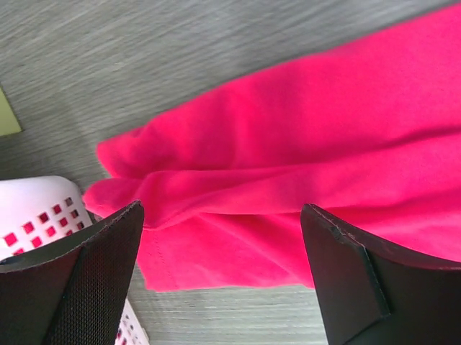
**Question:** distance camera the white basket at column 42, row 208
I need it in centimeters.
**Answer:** The depth is 18.6 centimeters.

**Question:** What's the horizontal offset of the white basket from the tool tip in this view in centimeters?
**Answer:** Should be 12.2 centimeters to the left.

